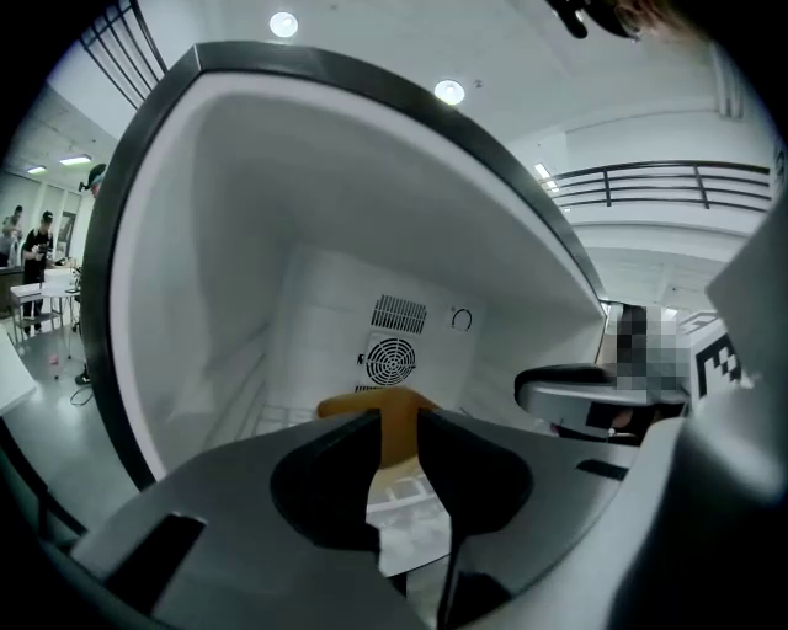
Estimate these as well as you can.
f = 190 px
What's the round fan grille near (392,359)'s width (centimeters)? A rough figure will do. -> 8 centimeters
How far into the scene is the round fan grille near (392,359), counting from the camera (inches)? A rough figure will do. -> 11 inches
